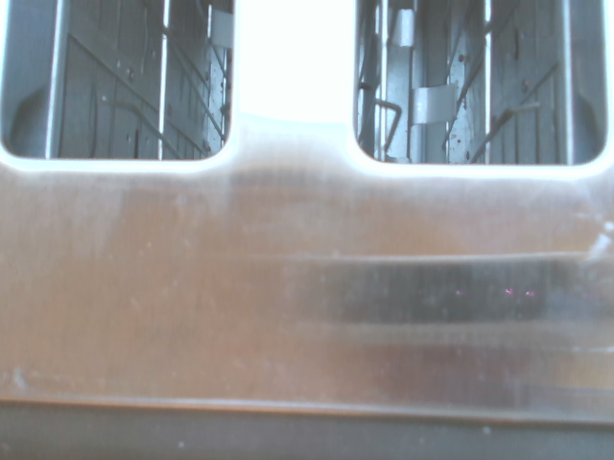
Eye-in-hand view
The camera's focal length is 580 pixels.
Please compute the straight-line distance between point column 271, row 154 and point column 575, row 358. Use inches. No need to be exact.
Looks like 2 inches.
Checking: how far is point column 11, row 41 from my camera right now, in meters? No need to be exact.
The camera is 0.10 meters from point column 11, row 41.
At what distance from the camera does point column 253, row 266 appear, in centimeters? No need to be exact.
I'd estimate 9 centimeters.
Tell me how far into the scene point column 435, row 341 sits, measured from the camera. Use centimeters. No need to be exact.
Roughly 8 centimeters from the viewpoint.
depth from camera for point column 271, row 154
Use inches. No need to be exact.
It's 3 inches away.
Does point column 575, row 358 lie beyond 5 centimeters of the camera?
yes
